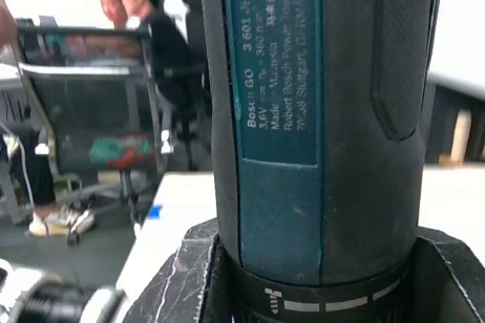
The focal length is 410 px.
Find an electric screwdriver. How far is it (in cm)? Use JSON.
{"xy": [317, 20], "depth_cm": 5.7}
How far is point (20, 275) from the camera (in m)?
0.28
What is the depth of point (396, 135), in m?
0.06
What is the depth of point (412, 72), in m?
0.06
